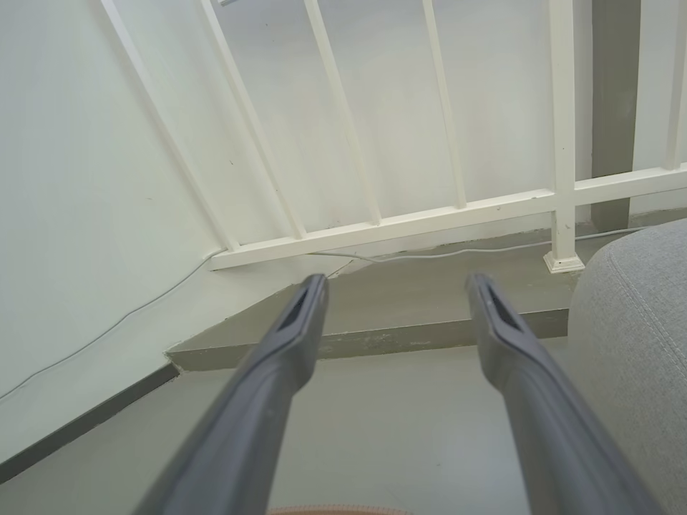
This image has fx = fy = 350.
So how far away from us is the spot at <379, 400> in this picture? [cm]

Approx. 68.5 cm.

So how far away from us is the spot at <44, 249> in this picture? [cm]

Approx. 78.4 cm.

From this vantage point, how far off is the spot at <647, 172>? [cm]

Approx. 59.4 cm.

